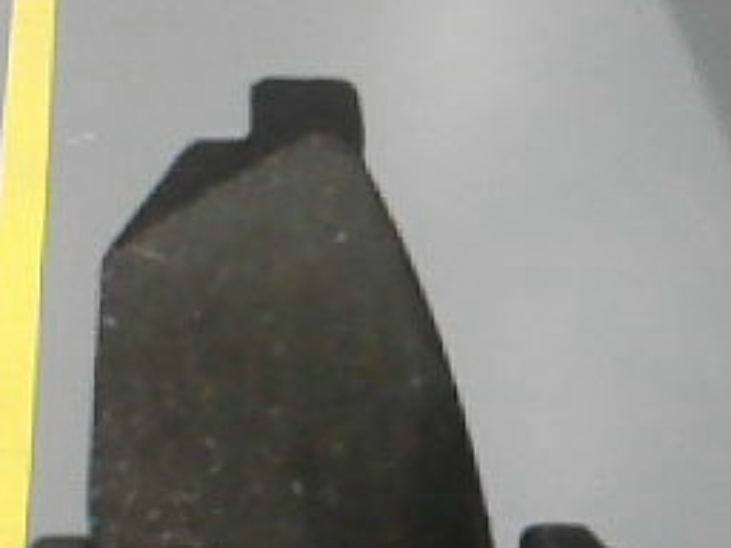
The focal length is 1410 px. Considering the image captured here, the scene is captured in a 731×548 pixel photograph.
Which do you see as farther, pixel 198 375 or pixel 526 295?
pixel 526 295

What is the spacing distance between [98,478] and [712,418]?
1.594 m

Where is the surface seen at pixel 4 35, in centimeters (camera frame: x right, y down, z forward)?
(-39.3, -26.0, 151.7)

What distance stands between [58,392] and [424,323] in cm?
108.1

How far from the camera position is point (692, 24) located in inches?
90.14

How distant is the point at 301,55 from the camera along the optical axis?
1621 millimetres

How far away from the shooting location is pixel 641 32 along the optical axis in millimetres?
2236

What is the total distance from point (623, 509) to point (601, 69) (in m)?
0.837

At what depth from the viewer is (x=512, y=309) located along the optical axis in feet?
5.594

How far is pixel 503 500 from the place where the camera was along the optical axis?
4.879 feet

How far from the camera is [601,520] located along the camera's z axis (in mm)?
1502

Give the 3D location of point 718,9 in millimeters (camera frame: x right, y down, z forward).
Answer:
(580, -436, 2345)

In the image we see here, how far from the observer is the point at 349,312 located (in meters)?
0.136

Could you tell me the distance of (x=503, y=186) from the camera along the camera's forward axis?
1.833 meters

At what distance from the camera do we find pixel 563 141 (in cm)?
197.7

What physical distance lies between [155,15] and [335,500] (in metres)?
1.535

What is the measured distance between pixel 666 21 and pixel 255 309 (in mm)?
2234

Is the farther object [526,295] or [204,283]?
[526,295]

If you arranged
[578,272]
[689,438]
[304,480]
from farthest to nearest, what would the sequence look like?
[578,272], [689,438], [304,480]

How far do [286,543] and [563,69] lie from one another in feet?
5.463

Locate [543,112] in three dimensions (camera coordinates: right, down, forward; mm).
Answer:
(210, -190, 1665)

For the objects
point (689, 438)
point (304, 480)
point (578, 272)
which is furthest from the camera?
point (578, 272)
